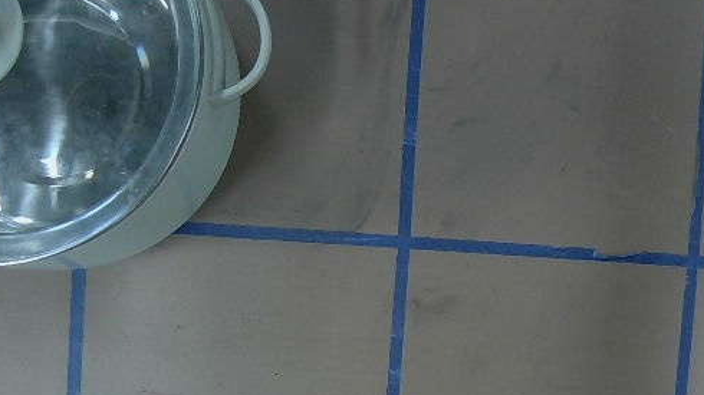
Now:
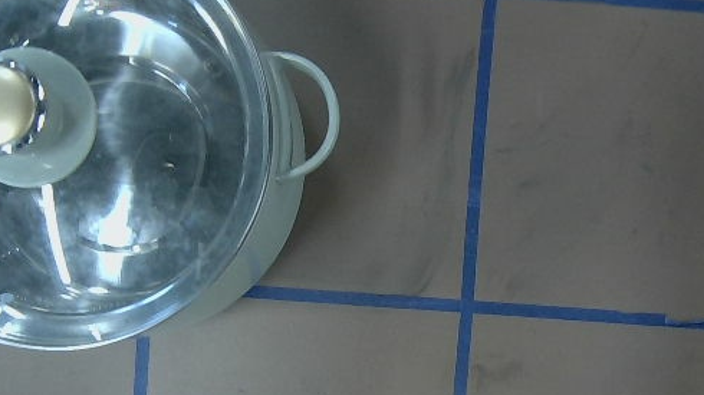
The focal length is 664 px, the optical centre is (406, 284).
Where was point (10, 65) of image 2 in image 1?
out of view
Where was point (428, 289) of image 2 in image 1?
[366, 225]
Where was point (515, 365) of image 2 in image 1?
[450, 299]
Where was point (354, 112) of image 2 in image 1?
[290, 50]
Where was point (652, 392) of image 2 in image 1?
[582, 324]
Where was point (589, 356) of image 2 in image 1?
[522, 290]
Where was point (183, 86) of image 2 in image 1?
[115, 17]
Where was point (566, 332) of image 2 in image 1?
[500, 267]
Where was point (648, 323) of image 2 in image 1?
[577, 258]
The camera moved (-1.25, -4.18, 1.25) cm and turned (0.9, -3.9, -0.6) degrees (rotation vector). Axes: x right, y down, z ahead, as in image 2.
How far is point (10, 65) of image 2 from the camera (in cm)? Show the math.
Match in image 1: out of view, so can't triangulate
Estimated depth ≈ 30.5 cm
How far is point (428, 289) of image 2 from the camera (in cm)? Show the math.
Match in image 1: (366, 225)
Lens distortion: small
With the camera's turn undone = (366, 225) rotated by (-0.9, 3.9, 0.6) degrees = (412, 235)
Parallax in y = 235 − 289 = -54 px
Pixels from centre = 235 − 284 = -49 px
Depth = (focal length × move down − pixels from centre × move ahead) ÷ parallax = (664 × (-4.18) − (-49) × 1.25) ÷ (-54) = (-2775.52 − (-61.25)) ÷ (-54) = -2714.27 ÷ (-54) = 50.3 cm
